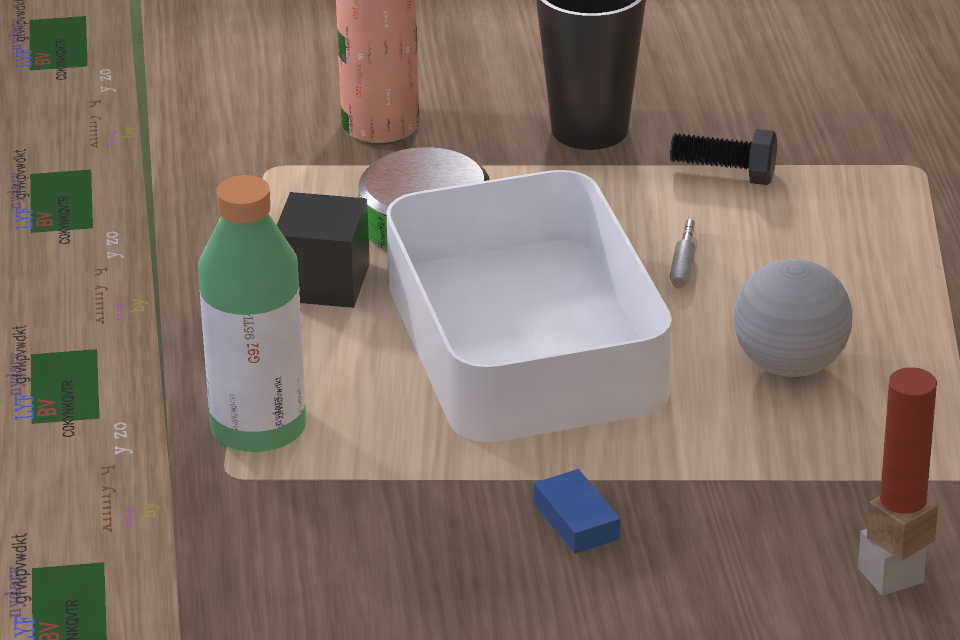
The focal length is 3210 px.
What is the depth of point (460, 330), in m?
1.98
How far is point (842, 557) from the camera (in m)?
1.80
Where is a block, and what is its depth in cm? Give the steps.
Pixel: (328, 246)
Endpoints: (318, 304), (327, 195)
Apparent size = √((327 - 318)² + (304 - 195)²) = 109 px
Real size ≈ 7.0 cm
Depth = focal length · real size / apparent size = 3210 · 7.0 / 109 = 206.1 cm
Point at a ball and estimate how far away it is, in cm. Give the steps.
Pixel: (793, 317)
Endpoints: (734, 318), (851, 318)
Apparent size = 851 - 734 = 117 px
Real size ≈ 6.9 cm
Depth = focal length · real size / apparent size = 3210 · 6.9 / 117 = 189.3 cm
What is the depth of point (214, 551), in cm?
181.4
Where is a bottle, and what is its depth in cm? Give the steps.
Pixel: (251, 323)
Endpoints: (202, 316), (300, 310)
Apparent size = √((300 - 202)² + (316 - 310)²) = 98 px
Real size ≈ 5.6 cm
Depth = focal length · real size / apparent size = 3210 · 5.6 / 98 = 183.4 cm
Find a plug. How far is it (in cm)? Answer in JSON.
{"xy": [683, 257], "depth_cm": 202.6}
